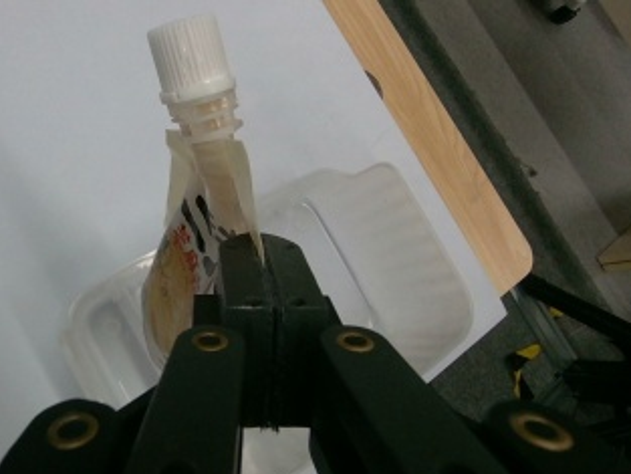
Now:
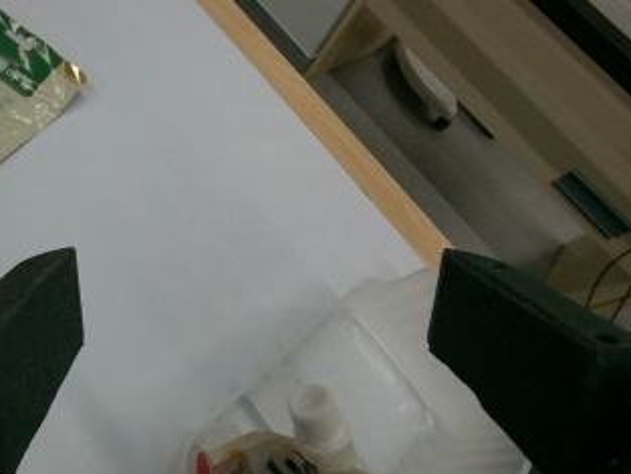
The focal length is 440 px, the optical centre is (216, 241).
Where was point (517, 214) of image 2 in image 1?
[630, 136]
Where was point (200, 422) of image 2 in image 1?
[123, 284]
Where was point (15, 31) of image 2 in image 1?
out of view
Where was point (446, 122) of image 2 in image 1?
[570, 12]
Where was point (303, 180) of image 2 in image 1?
[296, 58]
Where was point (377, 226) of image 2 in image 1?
[375, 119]
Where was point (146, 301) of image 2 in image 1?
[89, 166]
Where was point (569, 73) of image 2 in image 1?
out of view
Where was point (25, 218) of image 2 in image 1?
out of view
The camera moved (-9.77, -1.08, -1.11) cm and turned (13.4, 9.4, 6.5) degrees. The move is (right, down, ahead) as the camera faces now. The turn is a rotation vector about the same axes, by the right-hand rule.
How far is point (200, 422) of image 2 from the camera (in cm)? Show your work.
Match in image 1: (123, 284)
Lens distortion: small
Corrected for the turn = (123, 284) rotated by (-13.4, -9.4, -6.5) degrees = (49, 414)
Disparity in x = 49 - 200 = -151 px
Pixels from centre = 49 - 216 = -167 px
Depth = (focal length × move right - pixels from centre × move ahead) / disparity = (440 × (-9.77) - (-167) × (-1.11)) / (-151) = (-4298.8 - 185.37) / (-151) = -4484.17 / (-151) = 29.7 cm
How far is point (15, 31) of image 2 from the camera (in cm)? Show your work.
Match in image 1: out of view, so can't triangulate
Depth by eye ≈ 36.5 cm
